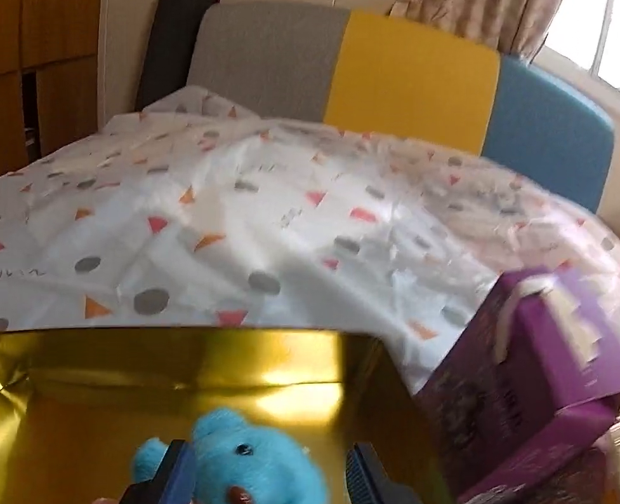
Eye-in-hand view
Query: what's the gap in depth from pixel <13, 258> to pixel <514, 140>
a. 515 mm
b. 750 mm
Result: a. 515 mm
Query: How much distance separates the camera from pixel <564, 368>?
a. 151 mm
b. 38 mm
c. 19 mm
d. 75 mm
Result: a. 151 mm
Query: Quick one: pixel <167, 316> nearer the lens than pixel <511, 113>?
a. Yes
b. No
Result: a. Yes
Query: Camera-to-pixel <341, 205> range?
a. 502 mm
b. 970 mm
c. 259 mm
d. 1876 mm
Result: a. 502 mm
